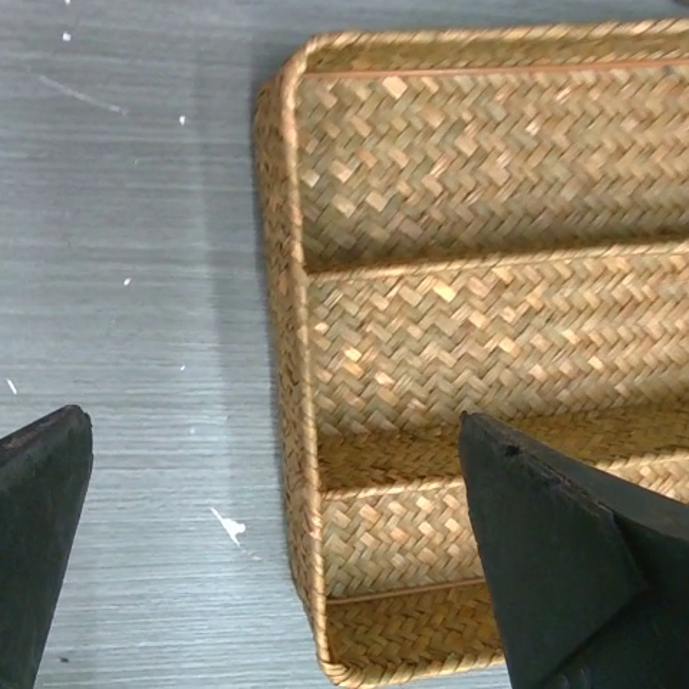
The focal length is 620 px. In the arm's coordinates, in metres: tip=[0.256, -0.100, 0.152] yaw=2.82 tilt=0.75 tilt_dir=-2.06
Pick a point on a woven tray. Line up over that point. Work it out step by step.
Woven tray: pixel (577, 204)
Spot straight below the gripper: (233, 345)
Gap right in the image ≈ 0.162 m
Gap up in the image ≈ 0.065 m
Image right, in the arm's axes = (cos(yaw), sin(yaw)) = (cos(2.82), sin(2.82)) = (-0.949, 0.316)
Image up, in the arm's axes = (-sin(yaw), cos(yaw)) = (-0.316, -0.949)
Move = gap right × image right + gap up × image up = 0.162 × (-0.949, 0.316) + 0.065 × (-0.316, -0.949) = (-0.174, -0.010) m
Target = tip + move = (0.256, -0.100) + (-0.174, -0.010) = (0.082, -0.110) m
Length of the move = √((-0.174)² + (-0.010)²) = 0.174 m
Lined up before moving (within 0.02 m)? 0.174 ≥ 0.02, so no
